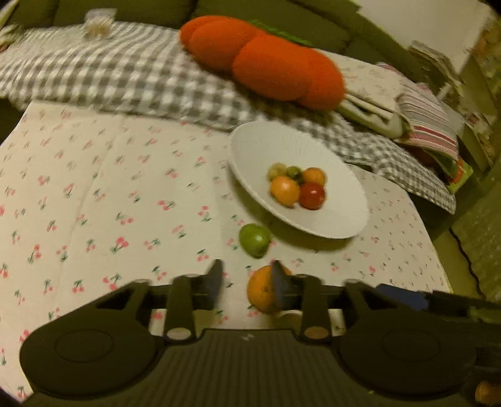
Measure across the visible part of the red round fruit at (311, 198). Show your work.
Actual size ≈ 3.4 cm
Endpoints: (311, 209), (313, 183)
Apparent size = √((313 − 311)² + (209 − 183)²) = 26 px
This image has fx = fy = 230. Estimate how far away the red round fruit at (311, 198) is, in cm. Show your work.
Distance = focal length × actual size ÷ apparent size = 230 × 3.4 ÷ 26 = 30.1 cm
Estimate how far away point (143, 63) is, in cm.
29.1
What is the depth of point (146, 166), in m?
0.250
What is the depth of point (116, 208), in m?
0.203
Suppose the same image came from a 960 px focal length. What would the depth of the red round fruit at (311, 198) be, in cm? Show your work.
Distance = focal length × actual size ÷ apparent size = 960 × 3.4 ÷ 26 = 125.5 cm
